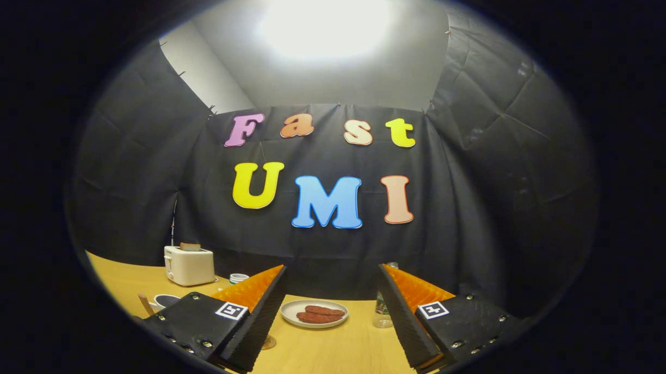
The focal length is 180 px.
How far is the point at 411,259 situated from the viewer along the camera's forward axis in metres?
0.76

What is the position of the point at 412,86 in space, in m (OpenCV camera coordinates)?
(0.858, -1.288, 1.525)

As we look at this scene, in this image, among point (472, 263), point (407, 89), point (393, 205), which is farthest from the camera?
point (407, 89)

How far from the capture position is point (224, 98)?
1742mm

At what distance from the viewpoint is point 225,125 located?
1.30m

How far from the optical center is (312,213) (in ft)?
2.96

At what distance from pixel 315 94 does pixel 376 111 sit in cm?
110.5

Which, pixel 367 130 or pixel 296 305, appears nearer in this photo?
pixel 296 305

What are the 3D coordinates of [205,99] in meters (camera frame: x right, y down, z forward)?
(-1.495, -1.220, 1.430)

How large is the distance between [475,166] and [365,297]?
2.951 ft

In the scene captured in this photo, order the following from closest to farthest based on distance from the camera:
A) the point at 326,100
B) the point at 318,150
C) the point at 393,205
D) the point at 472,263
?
the point at 472,263 < the point at 393,205 < the point at 318,150 < the point at 326,100

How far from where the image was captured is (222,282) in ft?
1.94

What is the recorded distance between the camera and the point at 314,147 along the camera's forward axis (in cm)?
106.4

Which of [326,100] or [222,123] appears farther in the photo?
[326,100]

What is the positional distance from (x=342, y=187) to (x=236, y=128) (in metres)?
1.08

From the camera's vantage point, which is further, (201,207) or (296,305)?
(201,207)

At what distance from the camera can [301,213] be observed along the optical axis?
908 mm

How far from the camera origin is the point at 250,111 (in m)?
1.33

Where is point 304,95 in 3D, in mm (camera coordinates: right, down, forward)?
(-351, -1291, 1911)

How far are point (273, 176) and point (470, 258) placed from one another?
1.17 meters

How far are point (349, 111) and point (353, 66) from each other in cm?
92.9

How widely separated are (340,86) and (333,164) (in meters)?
1.38

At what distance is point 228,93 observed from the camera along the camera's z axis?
1784 mm
